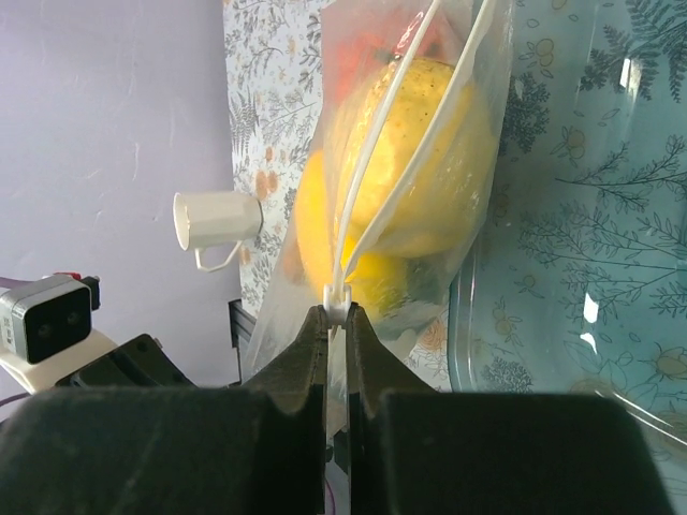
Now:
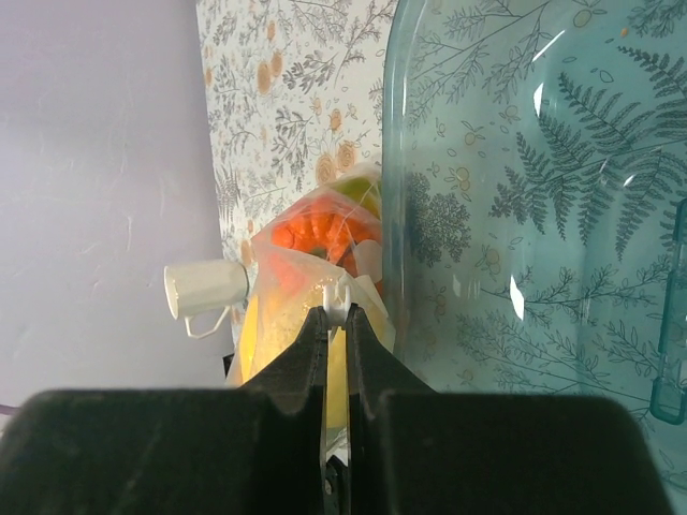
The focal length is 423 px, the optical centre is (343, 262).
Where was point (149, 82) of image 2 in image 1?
out of view
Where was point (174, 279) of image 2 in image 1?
[186, 206]
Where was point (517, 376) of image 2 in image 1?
[595, 273]
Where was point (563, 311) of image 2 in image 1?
[665, 189]
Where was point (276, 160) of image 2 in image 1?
[305, 74]
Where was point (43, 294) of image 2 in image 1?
[43, 219]
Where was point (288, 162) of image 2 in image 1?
[319, 73]
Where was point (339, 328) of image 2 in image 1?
moved
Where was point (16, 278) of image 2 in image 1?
[14, 199]
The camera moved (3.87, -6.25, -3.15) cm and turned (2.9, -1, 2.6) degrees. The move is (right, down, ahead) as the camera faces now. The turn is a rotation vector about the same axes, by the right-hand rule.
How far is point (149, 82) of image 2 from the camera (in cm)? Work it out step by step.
Match in image 1: out of view, so can't triangulate
Depth by eye ≈ 69.9 cm
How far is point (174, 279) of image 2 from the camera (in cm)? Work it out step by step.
Match in image 1: (186, 206)
Lens distortion: small
With the camera's turn undone = (186, 206) rotated by (-2.9, 1, -2.6) degrees = (193, 235)
Disparity in y = 235 - 279 = -44 px
Pixels from centre = 235 - 262 = -27 px
Depth = (focal length · move down - pixels from centre · move ahead) / disparity = (423 · (-6.25) - (-27) · (-3.15)) / (-44) = (-2643.75 - 85.05) / (-44) = -2728.8 / (-44) = 62.0 cm
